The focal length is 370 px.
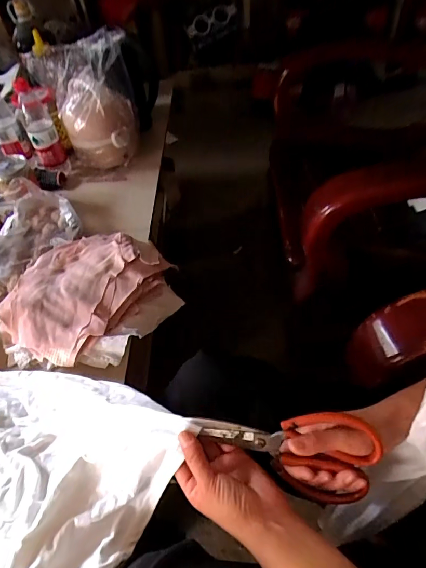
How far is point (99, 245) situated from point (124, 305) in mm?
131

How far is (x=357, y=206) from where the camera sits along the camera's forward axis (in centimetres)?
62.2

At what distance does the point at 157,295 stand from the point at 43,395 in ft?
0.758

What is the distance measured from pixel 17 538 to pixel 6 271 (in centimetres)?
42.4

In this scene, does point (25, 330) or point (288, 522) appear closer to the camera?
point (288, 522)

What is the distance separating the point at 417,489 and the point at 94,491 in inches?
14.55

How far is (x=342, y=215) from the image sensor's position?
2.091 feet

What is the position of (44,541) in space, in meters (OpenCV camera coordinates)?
(-0.183, 0.281, 0.398)

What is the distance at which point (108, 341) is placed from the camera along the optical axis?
21.67 inches

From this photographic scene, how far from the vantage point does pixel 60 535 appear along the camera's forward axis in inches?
15.98

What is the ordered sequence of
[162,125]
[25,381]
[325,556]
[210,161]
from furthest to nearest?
[210,161] → [162,125] → [25,381] → [325,556]

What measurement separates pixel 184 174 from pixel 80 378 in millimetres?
1172

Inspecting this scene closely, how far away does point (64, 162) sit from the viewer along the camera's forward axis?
0.881m

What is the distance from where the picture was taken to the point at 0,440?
0.492 meters

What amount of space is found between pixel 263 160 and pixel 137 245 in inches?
39.02

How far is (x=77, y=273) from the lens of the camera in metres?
0.612

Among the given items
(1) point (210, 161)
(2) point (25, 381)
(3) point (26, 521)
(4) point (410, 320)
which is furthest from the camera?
(1) point (210, 161)

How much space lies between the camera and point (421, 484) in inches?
15.76

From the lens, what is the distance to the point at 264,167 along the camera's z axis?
4.920ft

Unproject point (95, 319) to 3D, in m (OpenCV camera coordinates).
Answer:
(-0.180, 0.055, 0.562)

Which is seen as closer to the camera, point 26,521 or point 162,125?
point 26,521

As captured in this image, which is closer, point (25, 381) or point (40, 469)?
point (40, 469)

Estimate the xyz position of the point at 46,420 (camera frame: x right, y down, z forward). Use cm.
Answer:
(-23.2, 19.1, 51.0)
